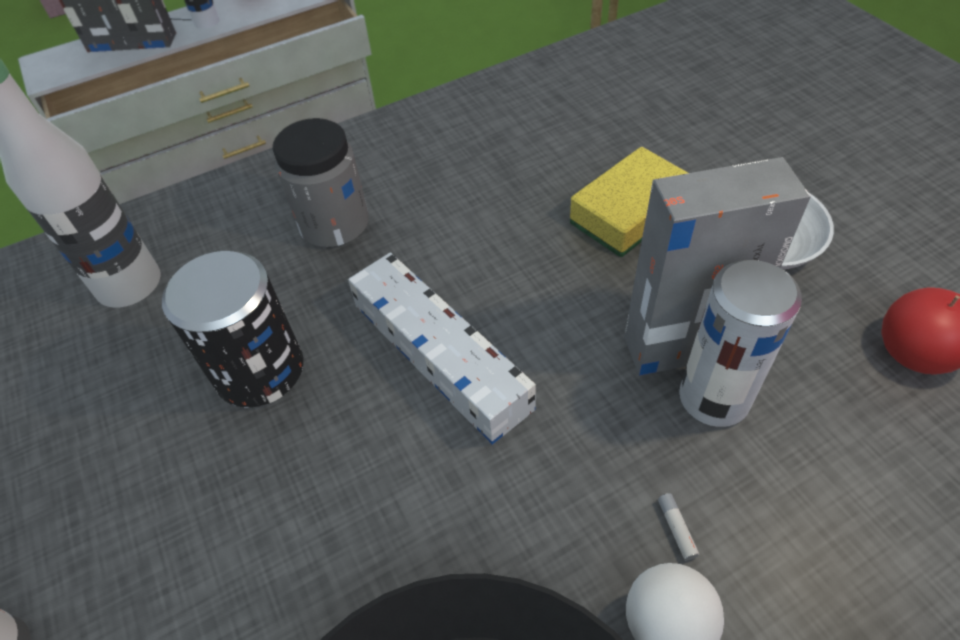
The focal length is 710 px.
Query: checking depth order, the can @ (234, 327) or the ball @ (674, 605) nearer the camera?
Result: ball
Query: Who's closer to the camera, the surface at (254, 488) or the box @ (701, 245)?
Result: box @ (701, 245)
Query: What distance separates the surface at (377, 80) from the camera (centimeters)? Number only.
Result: 243.8
